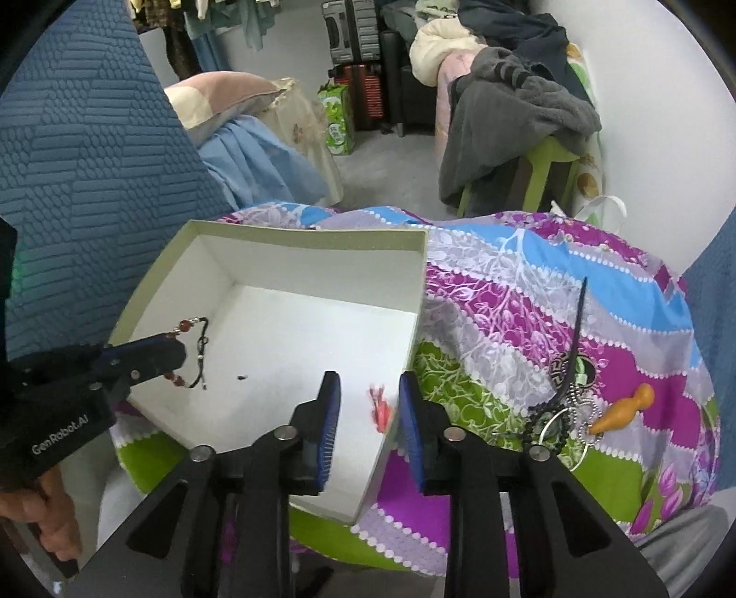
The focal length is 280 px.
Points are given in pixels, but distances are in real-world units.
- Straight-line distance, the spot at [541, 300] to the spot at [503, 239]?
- About 8.8 cm
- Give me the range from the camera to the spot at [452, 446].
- About 7.1 cm
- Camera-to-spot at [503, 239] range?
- About 30.0 cm
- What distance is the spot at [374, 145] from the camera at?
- About 129.4 cm
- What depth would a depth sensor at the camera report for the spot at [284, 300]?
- About 30.3 cm
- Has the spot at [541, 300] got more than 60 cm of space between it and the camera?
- No
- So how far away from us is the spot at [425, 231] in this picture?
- About 17.7 cm
